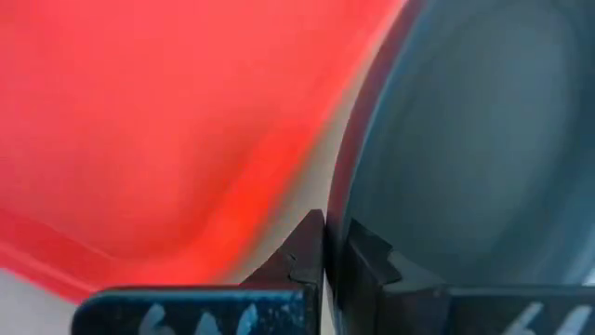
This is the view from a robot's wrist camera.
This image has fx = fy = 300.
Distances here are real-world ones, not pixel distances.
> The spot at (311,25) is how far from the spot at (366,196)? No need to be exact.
Best guess: 187 millimeters.
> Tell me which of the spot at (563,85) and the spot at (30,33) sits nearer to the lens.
The spot at (563,85), I think.
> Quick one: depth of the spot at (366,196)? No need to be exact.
Somewhere near 105 millimeters.
